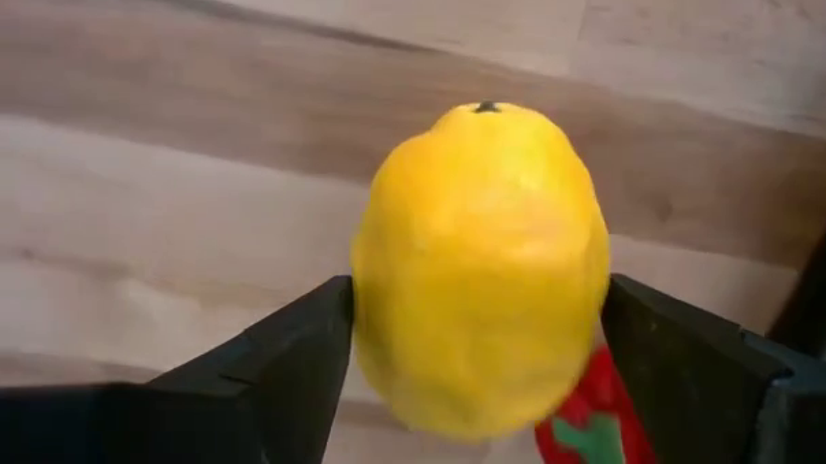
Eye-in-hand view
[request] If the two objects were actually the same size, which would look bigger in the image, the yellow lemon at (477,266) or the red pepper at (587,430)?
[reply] the yellow lemon
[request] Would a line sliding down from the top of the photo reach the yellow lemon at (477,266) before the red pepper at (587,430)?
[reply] yes
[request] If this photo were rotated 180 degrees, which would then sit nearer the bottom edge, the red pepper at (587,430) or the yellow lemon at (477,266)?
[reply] the yellow lemon
